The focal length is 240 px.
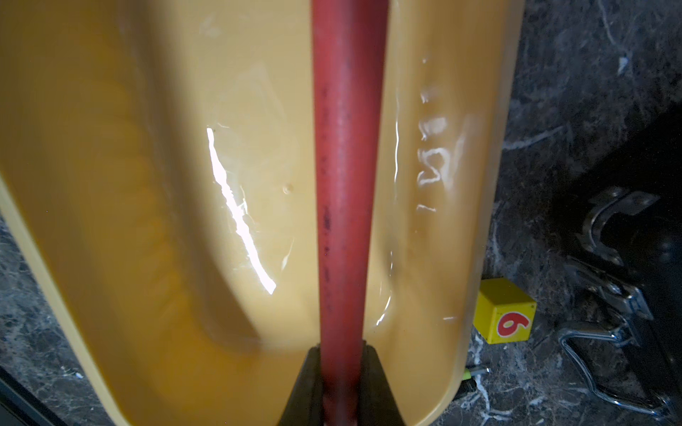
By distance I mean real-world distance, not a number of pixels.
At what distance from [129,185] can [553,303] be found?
280 mm

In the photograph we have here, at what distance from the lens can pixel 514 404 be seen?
21.6 cm

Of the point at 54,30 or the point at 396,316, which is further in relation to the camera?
the point at 396,316

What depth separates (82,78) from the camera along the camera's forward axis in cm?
9.0

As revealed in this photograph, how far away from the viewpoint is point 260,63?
0.118m

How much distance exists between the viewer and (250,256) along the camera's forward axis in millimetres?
152

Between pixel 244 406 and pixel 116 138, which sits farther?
pixel 244 406

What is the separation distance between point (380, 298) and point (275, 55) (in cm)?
14.9

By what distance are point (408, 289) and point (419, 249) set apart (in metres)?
0.031

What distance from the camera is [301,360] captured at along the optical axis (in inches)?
6.80

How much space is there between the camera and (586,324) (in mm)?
184

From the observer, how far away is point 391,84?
124 mm

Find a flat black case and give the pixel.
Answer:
(627, 222)

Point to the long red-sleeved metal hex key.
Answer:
(346,167)

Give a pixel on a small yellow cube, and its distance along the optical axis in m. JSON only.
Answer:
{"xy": [503, 309], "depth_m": 0.149}

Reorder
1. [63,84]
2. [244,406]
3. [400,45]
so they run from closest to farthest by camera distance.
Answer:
[63,84], [400,45], [244,406]

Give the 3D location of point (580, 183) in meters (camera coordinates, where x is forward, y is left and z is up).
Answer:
(0.153, -0.156, 0.020)

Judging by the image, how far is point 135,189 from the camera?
0.112m

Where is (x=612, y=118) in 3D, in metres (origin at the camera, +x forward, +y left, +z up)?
(0.142, -0.164, 0.055)

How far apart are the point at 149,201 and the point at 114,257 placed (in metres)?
0.029
